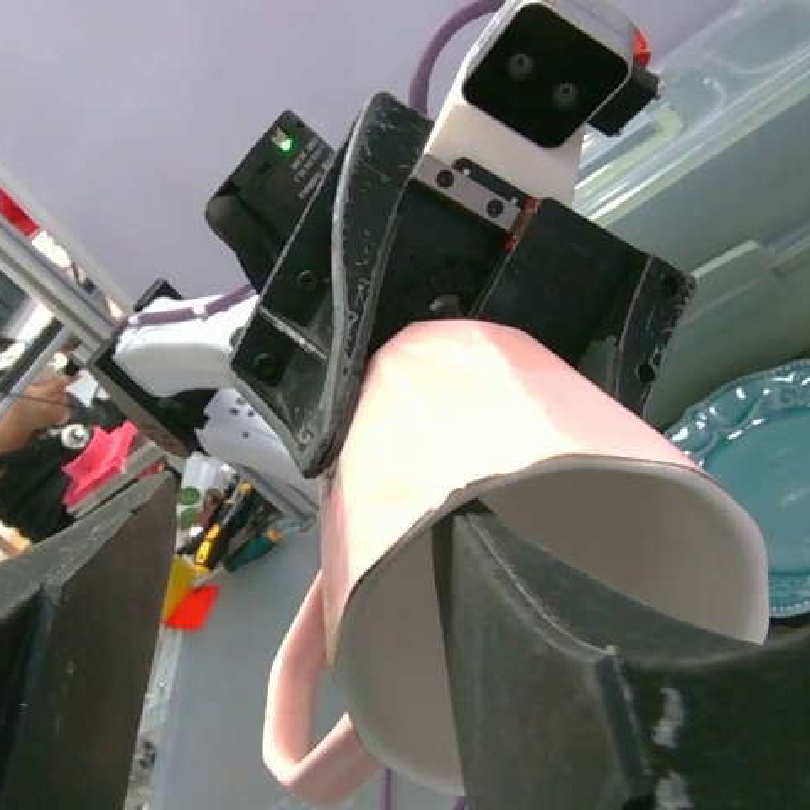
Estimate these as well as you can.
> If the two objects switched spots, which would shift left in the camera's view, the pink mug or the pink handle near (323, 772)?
the pink mug
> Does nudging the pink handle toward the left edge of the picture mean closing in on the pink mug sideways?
no
